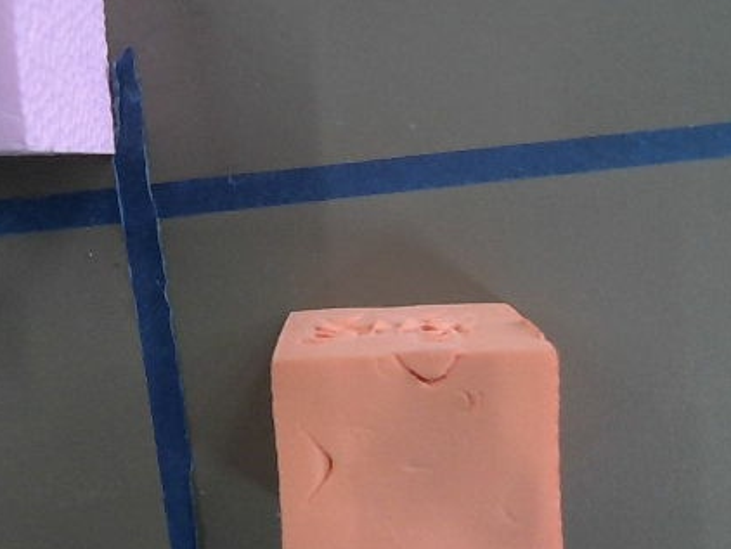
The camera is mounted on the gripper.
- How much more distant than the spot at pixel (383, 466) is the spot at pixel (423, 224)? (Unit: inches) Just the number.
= 2.1
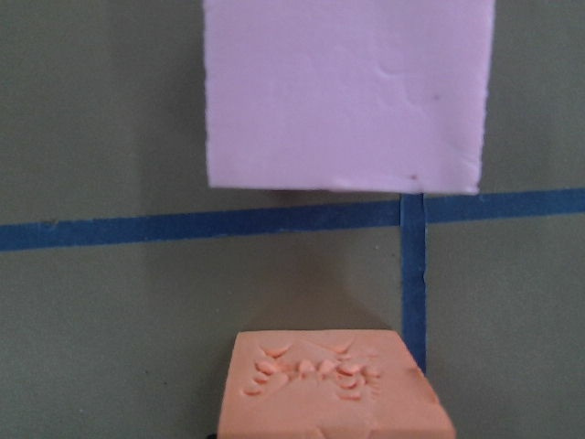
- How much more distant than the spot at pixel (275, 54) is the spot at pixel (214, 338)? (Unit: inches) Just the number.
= 2.9
